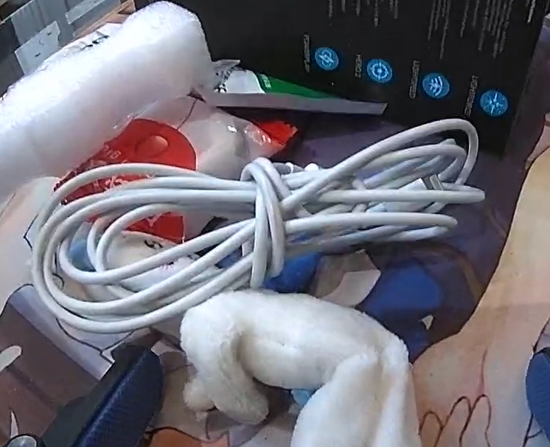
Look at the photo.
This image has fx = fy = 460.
<question>Find a white plush toy and give the pixel.</question>
<answer>(315, 380)</answer>
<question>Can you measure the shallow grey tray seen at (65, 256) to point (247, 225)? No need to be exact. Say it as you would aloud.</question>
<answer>can't see any shallow grey tray</answer>
